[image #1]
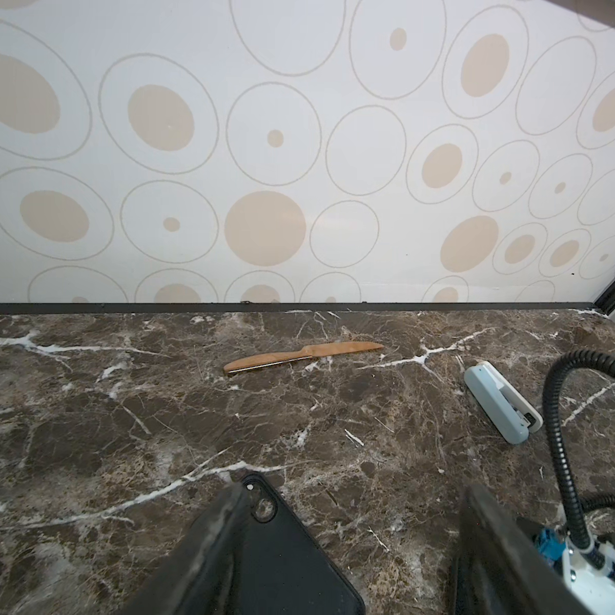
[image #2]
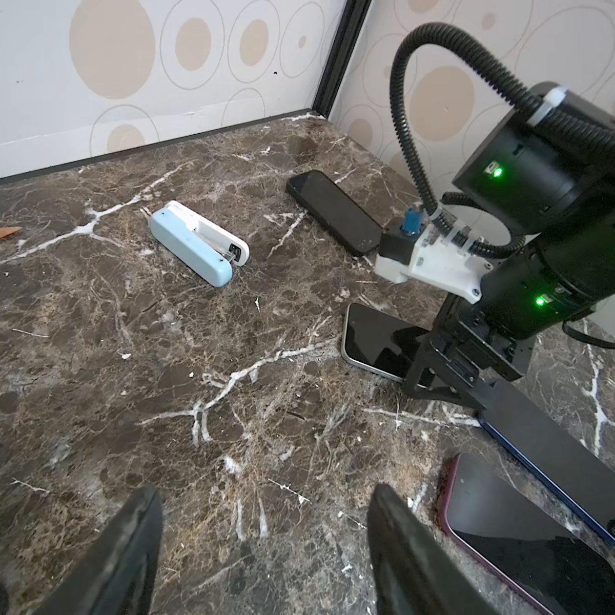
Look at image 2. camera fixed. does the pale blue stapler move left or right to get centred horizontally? Right
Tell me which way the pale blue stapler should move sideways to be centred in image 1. Left
